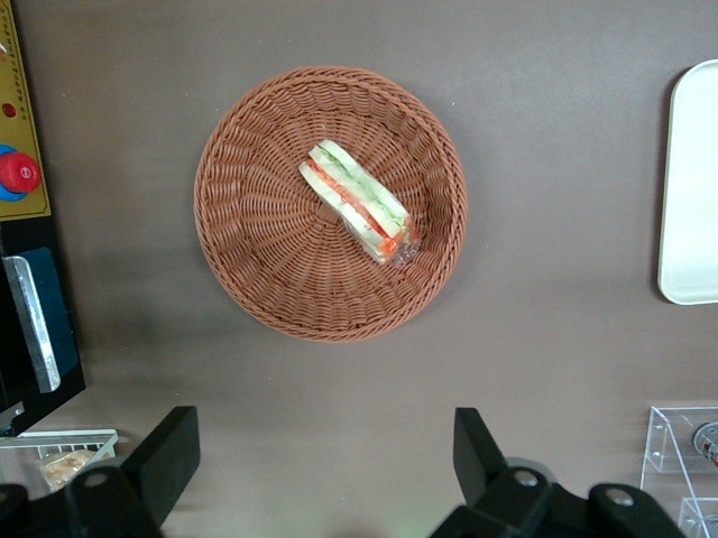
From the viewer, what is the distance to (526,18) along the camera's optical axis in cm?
45.1

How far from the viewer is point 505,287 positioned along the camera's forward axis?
0.527 m

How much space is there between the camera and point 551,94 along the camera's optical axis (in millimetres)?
468

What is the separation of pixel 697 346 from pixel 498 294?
0.254 m

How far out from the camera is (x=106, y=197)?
527mm

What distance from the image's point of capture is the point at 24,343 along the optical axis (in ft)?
1.496

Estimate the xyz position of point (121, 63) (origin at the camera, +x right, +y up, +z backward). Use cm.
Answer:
(-27.0, 23.8, -48.6)

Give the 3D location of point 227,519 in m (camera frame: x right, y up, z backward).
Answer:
(-0.202, -0.366, -0.646)

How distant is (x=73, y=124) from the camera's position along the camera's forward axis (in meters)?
0.506

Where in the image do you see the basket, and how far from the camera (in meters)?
(259, 259), 0.535 meters

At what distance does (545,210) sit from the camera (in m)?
0.500

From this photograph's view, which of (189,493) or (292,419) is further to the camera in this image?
(189,493)

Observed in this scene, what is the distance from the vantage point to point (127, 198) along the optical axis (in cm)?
52.6

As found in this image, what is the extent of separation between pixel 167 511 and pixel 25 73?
0.572m

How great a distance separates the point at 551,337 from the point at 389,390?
0.215 m

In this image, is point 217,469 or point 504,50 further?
point 217,469

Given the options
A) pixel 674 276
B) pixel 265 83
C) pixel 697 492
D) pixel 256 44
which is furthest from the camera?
pixel 697 492

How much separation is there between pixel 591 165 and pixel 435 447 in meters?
0.406
